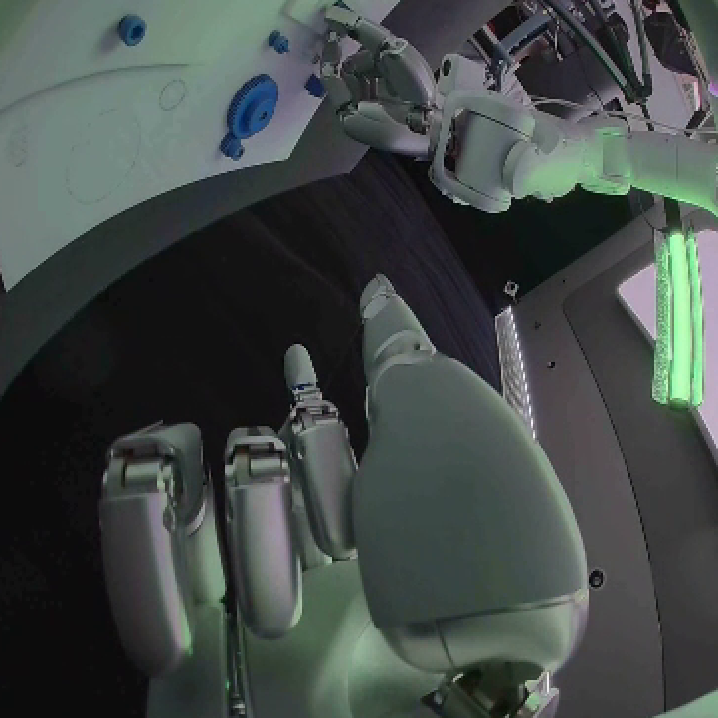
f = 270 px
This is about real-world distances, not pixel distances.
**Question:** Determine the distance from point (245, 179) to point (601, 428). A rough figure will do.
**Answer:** 197 centimeters or so.

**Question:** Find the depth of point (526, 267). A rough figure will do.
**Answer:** Estimated at 258 centimeters.

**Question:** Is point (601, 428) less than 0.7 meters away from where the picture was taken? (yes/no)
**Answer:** No

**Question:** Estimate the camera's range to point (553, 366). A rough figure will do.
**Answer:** Approximately 182 centimeters.

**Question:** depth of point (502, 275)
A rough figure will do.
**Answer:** I'd say 269 centimeters.

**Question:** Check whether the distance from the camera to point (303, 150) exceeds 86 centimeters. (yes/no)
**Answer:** No

